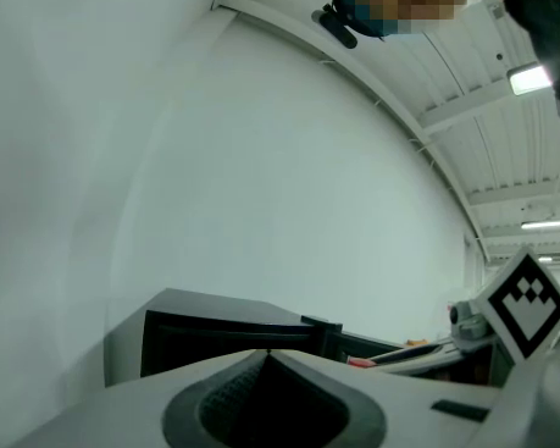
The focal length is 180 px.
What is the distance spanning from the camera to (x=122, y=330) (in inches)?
14.64

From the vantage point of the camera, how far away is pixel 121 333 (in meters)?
0.365

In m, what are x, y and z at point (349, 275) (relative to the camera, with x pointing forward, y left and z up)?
(0.923, -0.372, -0.262)

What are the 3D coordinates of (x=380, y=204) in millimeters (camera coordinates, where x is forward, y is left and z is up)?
(1189, -671, 145)

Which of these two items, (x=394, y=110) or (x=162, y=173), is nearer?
(x=162, y=173)

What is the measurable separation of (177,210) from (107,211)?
220 millimetres

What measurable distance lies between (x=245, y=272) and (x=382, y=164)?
4.260 ft

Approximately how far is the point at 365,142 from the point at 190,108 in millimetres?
1138

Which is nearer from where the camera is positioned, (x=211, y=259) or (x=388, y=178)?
(x=211, y=259)

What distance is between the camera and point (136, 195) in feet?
1.640

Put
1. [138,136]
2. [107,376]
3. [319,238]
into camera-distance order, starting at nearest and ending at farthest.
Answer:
[107,376], [138,136], [319,238]

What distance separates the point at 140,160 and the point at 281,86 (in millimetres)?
860

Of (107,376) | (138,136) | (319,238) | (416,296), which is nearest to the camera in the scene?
(107,376)

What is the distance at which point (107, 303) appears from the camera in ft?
1.226

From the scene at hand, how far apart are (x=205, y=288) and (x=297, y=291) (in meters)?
0.380

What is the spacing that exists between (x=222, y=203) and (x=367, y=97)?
5.535 ft

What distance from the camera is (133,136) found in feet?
1.673

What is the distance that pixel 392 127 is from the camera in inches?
62.32

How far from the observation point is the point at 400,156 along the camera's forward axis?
5.061 ft

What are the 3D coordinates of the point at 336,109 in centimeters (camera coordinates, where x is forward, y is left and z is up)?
(117.2, -38.3, 78.4)

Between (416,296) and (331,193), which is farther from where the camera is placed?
(416,296)

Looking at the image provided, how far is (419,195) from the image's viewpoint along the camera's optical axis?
1.595 metres

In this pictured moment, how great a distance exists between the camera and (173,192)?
572 mm
